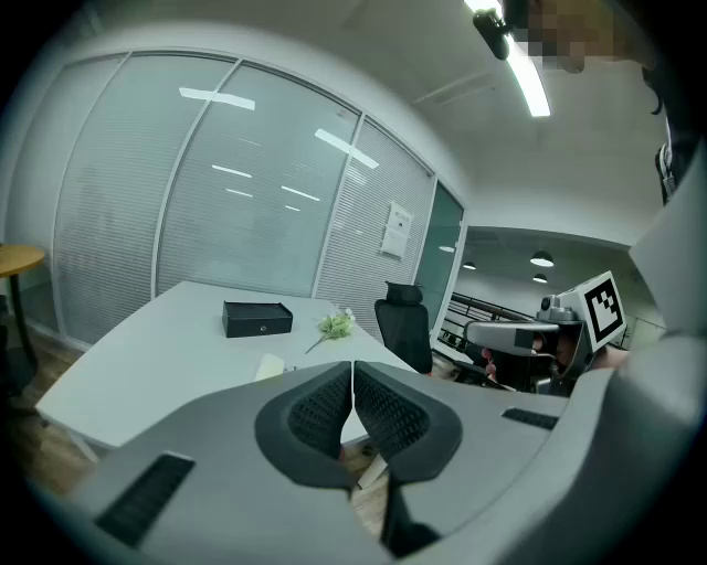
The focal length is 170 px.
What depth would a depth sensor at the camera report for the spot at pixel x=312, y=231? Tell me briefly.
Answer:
That's 3.9 ft.
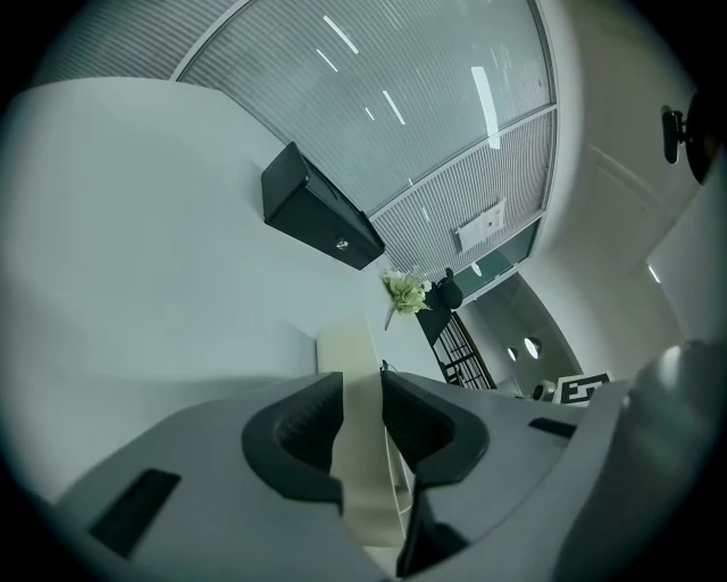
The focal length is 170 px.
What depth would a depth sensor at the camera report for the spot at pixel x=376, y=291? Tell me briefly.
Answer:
That's 1.4 ft.
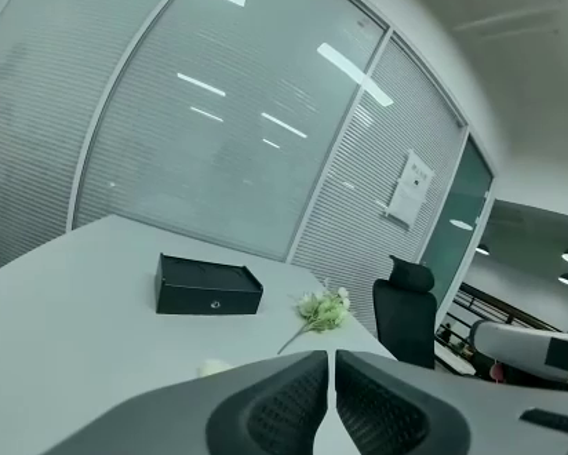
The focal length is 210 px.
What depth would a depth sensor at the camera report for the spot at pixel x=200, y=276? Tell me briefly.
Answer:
That's 1.7 ft.
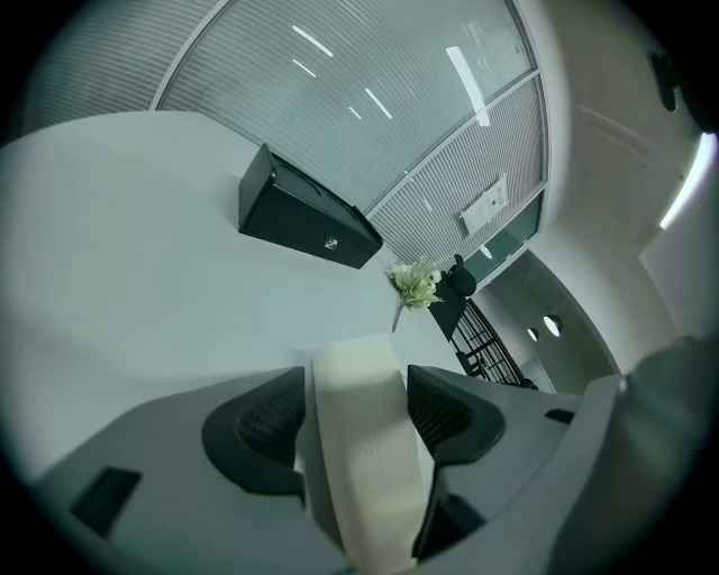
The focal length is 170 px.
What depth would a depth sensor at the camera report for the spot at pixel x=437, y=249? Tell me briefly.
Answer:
That's 4.4 ft.
